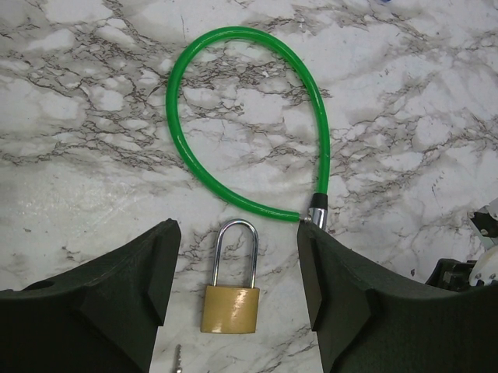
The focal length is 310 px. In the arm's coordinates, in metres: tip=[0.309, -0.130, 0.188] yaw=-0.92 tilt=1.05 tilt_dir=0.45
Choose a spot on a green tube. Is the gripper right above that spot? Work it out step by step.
Green tube: at (261, 38)
Going straight down, the gripper lands at: (187, 231)
Offset right in the image ≈ 0.075 m
Offset up in the image ≈ 0.221 m
Image right, in the arm's axes = (cos(yaw), sin(yaw)) = (cos(-0.92), sin(-0.92)) = (0.606, -0.796)
Image up, in the arm's axes = (-sin(yaw), cos(yaw)) = (0.796, 0.606)
Move = offset right × image right + offset up × image up = 0.075 × (0.606, -0.796) + 0.221 × (0.796, 0.606) = (0.221, 0.074) m
New position = tip + move = (0.309, -0.130) + (0.221, 0.074) = (0.530, -0.056) m
Distance to move = √(0.221² + 0.074²) = 0.233 m
Lined up (within 0.02 m)? 0.233 ≥ 0.02, so no
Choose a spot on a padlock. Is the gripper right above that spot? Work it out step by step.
Padlock: at (230, 306)
Going straight down, the gripper lands at: (187, 231)
Offset right in the image ≈ 0.044 m
Offset up in the image ≈ -0.075 m
Image right, in the arm's axes = (cos(yaw), sin(yaw)) = (cos(-0.92), sin(-0.92)) = (0.606, -0.796)
Image up, in the arm's axes = (-sin(yaw), cos(yaw)) = (0.796, 0.606)
Move = offset right × image right + offset up × image up = 0.044 × (0.606, -0.796) + (-0.075) × (0.796, 0.606) = (-0.033, -0.080) m
New position = tip + move = (0.309, -0.130) + (-0.033, -0.080) = (0.276, -0.210) m
Distance to move = √((-0.033)² + (-0.080)²) = 0.087 m
Lined up (within 0.02 m)? 0.087 ≥ 0.02, so no
